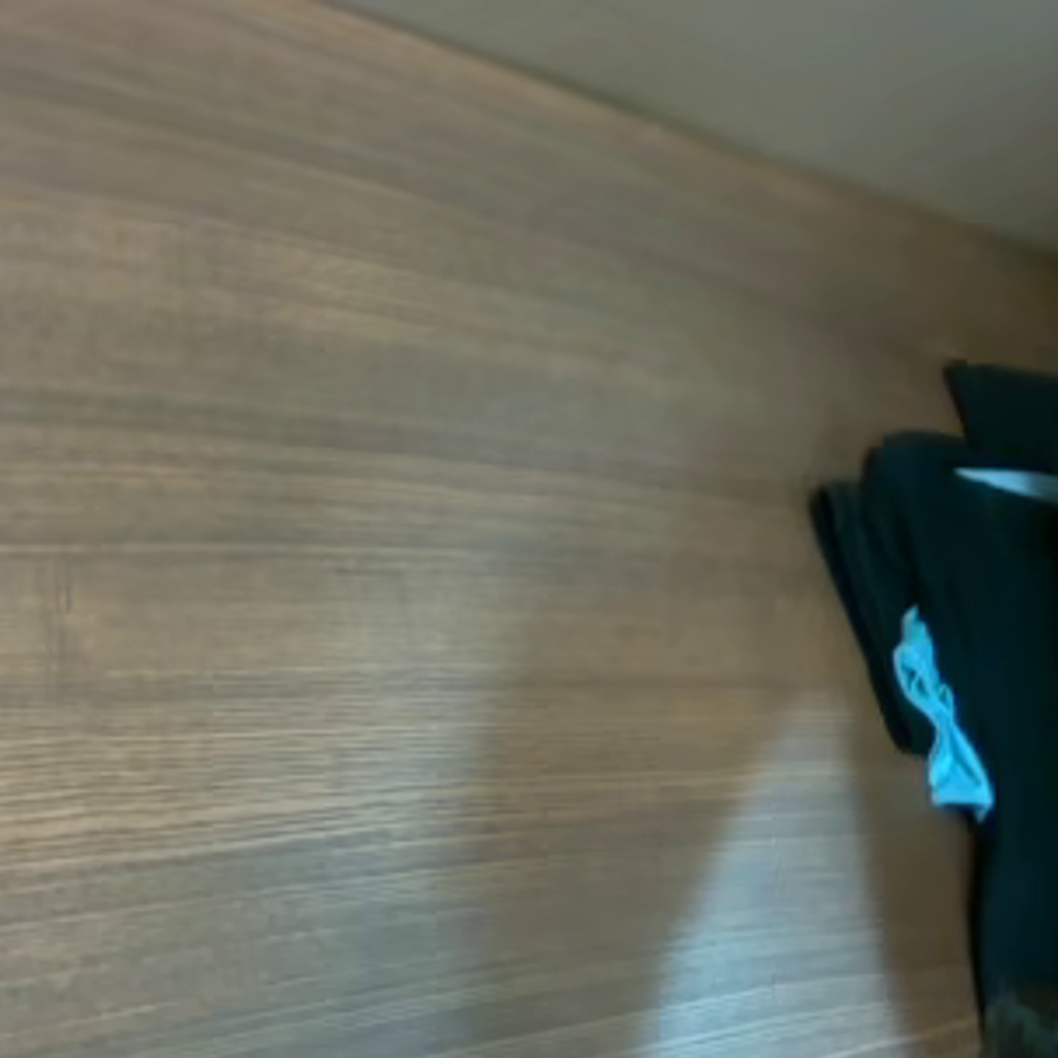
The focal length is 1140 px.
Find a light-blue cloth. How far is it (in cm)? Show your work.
Location: (961, 783)
Edge pixels: (905, 621), (966, 807)
Size in pixels = √((966 - 905)² + (807 - 621)²) = 196 px
Real size ≈ 10.0 cm
Distance = focal length × real size / size in pixels = 1140 × 10.0 / 196 = 58.2 cm
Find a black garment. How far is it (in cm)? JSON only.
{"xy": [944, 546], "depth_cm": 62.4}
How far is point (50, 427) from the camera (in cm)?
39.1
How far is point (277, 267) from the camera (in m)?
0.463
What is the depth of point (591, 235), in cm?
57.5
